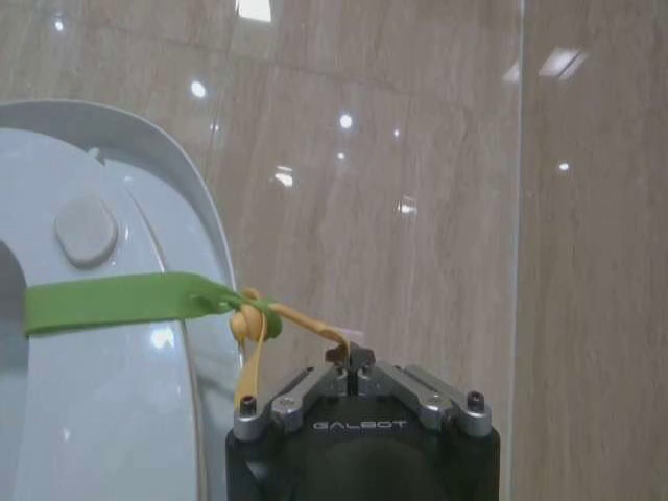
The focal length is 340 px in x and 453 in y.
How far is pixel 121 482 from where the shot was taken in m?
0.149

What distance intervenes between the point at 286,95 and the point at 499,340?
0.568m

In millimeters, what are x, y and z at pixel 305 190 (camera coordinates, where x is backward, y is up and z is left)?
(-677, 105, 64)

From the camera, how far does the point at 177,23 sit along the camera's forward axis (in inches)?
28.16

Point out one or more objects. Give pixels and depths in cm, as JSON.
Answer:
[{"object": "green strap", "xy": [115, 301], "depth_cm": 17.7}]

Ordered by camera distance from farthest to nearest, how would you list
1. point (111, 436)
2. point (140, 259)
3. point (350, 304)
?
1. point (350, 304)
2. point (140, 259)
3. point (111, 436)

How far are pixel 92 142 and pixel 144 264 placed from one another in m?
0.174

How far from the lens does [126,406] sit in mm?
161

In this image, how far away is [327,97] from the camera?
2.340 feet

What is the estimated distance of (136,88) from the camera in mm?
684

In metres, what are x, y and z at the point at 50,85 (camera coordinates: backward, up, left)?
(-0.670, 0.264, 0.573)

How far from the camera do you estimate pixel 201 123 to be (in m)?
0.688

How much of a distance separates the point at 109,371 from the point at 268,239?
501 millimetres

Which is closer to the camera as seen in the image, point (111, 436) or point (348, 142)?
point (111, 436)

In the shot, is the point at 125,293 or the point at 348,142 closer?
the point at 125,293

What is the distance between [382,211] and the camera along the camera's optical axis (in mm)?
683

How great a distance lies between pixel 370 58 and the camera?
0.733 metres

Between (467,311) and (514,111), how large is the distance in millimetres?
349
